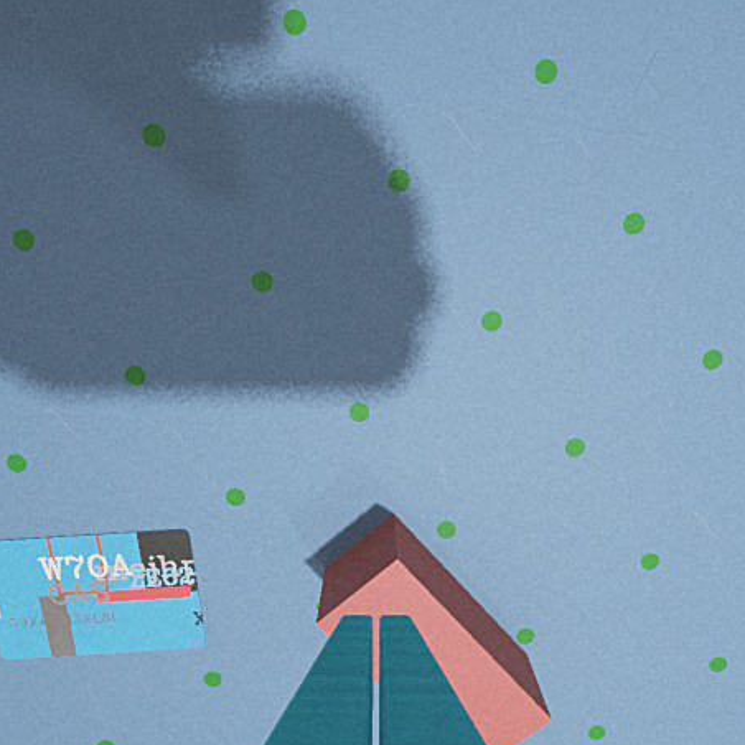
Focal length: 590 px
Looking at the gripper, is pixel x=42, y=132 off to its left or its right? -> Left.
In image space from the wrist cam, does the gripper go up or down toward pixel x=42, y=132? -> I'd say up.
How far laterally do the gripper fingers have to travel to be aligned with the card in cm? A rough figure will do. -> Should be 12 centimetres left.
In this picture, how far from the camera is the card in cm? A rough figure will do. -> It's about 24 centimetres away.
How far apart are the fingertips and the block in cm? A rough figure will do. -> 11 centimetres from the fingertips.
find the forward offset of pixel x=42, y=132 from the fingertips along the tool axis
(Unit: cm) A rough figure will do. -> About 12 centimetres.
